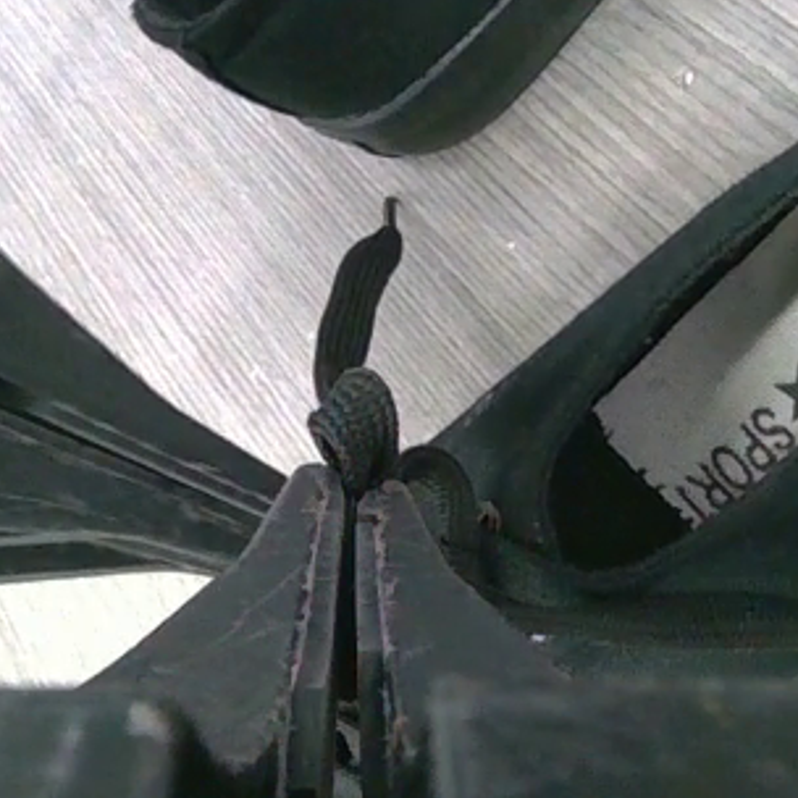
**Question:** in camera coordinates (x right, y down, z forward), what is the position of the knot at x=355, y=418? use metres.
**Answer:** -0.002, 0.007, 0.134

**Question:** Hey, could you tell me where the pale insole sits relative to the gripper camera? Give me x, y, z in metres, with the axes defined as x right, y down, z forward.
**Answer:** 0.067, 0.003, 0.205

